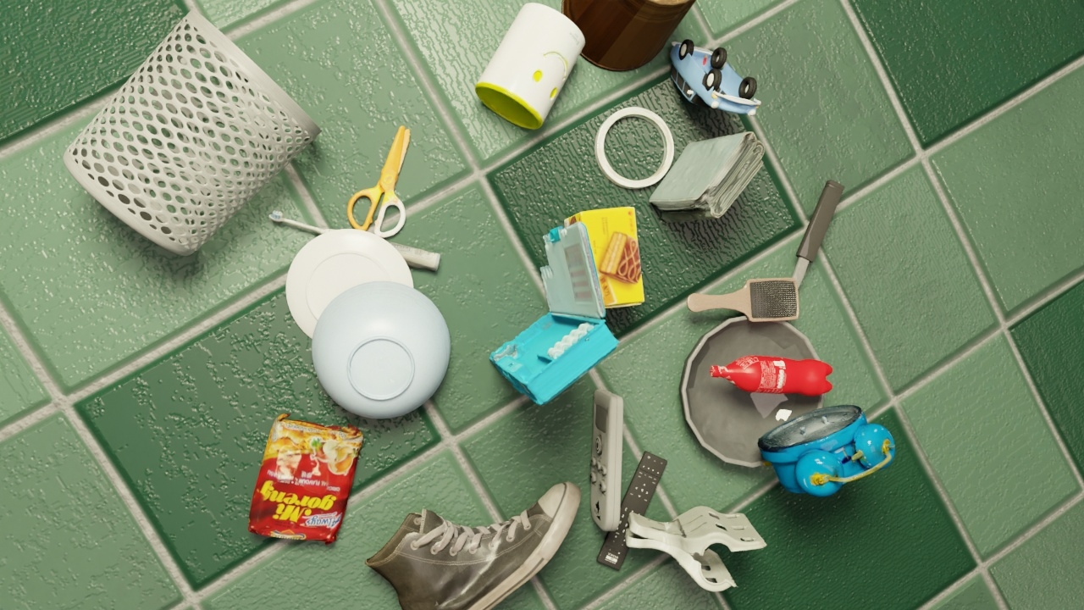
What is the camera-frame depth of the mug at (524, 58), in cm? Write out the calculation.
Edges: (561, 13), (501, 117)
Physical size across the view ≈ 13.0 cm
Size in the image = √((561 − 501)² + (117 − 13)²) = 120 px
Focal length ≈ 780 px
Depth = focal length × physical size ÷ size in the image = 780 × 13.0 ÷ 120 = 84.5 cm
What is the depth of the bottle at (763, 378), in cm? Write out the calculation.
Edges: (709, 372), (827, 379)
Physical size across the view ≈ 13.4 cm
Size in the image = √((827 − 709)² + (379 − 372)²) = 118 px
Depth = focal length × physical size ÷ size in the image = 780 × 13.4 ÷ 118 = 88.6 cm
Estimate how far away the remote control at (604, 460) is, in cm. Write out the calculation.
Edges: (608, 391), (603, 531)
Physical size across the view ≈ 15.7 cm
Size in the image = √((608 − 603)² + (531 − 391)²) = 140 px
Depth = focal length × physical size ÷ size in the image = 780 × 15.7 ÷ 140 = 87.5 cm
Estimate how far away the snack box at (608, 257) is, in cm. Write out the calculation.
Edges: (598, 209), (609, 308)
Physical size across the view ≈ 11.1 cm
Size in the image = √((609 − 598)² + (308 − 209)²) = 100 px
Depth = focal length × physical size ÷ size in the image = 780 × 11.1 ÷ 100 = 86.6 cm
